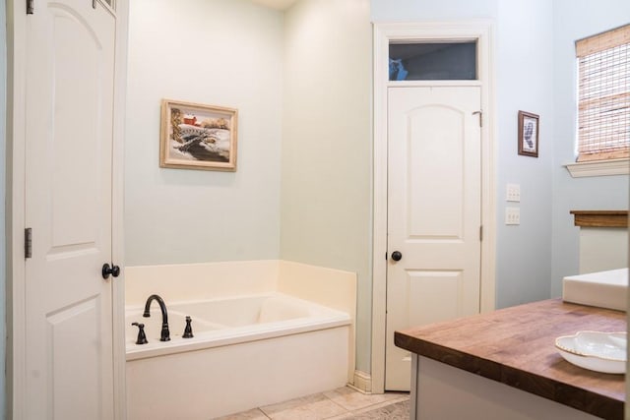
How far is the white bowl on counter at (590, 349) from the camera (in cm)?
82.5
